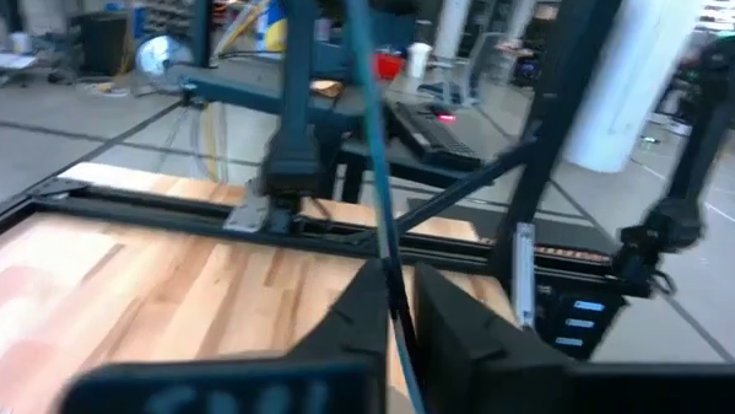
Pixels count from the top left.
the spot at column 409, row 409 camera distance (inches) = 16.0
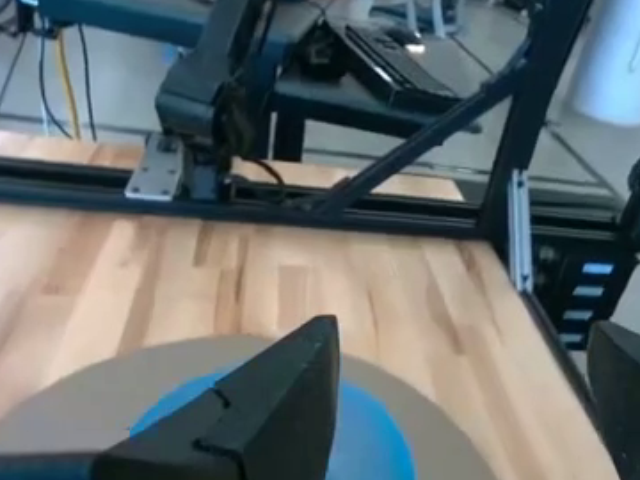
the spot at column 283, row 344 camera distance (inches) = 3.7
